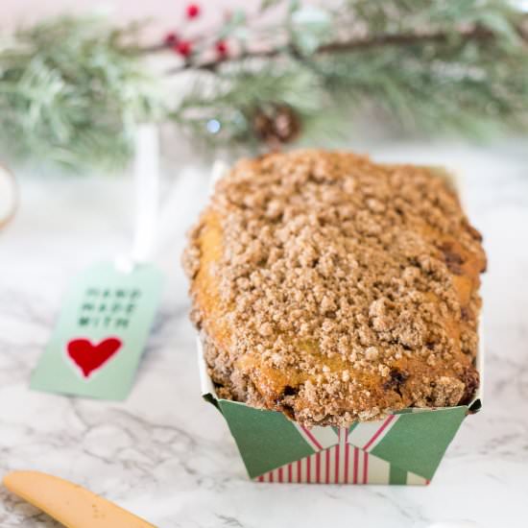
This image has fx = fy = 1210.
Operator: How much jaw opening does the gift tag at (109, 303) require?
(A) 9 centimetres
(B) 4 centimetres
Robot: (B) 4 centimetres
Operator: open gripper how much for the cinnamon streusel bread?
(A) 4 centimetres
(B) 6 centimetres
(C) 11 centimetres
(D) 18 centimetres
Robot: (C) 11 centimetres
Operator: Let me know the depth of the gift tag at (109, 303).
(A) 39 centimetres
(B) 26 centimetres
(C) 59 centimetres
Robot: (C) 59 centimetres
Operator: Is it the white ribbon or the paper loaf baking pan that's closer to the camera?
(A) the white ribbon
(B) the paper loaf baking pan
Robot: (B) the paper loaf baking pan
